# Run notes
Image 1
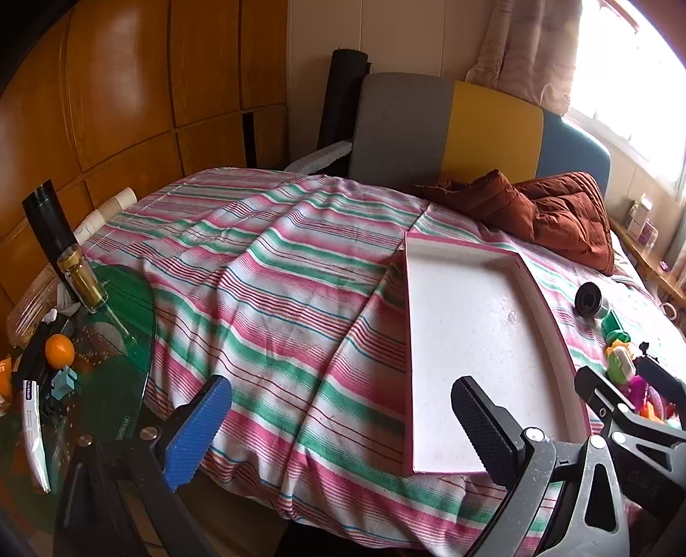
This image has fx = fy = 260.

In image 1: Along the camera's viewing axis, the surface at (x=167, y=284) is 29 centimetres out.
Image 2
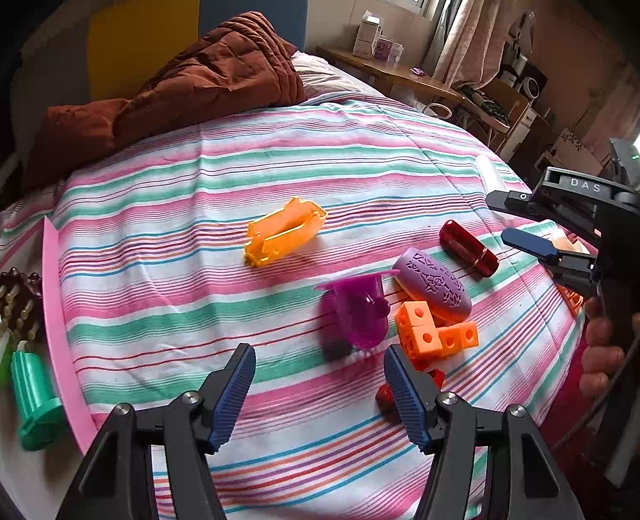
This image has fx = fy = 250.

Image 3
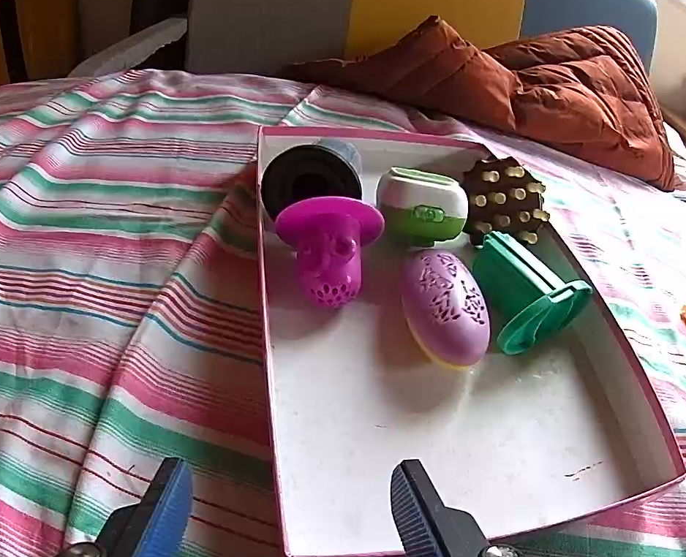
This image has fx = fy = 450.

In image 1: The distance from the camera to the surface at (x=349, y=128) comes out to 99 centimetres.
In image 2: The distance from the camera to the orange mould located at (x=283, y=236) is 17 centimetres.
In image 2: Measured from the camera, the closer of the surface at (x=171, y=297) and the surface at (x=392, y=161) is the surface at (x=171, y=297).
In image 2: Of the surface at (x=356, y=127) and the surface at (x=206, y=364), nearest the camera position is the surface at (x=206, y=364).
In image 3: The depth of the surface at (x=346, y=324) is 23 centimetres.
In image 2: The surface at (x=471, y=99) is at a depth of 113 centimetres.
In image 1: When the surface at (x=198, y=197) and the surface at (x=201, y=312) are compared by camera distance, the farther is the surface at (x=198, y=197).
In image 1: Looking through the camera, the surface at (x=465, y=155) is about 81 centimetres away.
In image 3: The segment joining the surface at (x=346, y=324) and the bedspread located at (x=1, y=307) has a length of 20 centimetres.
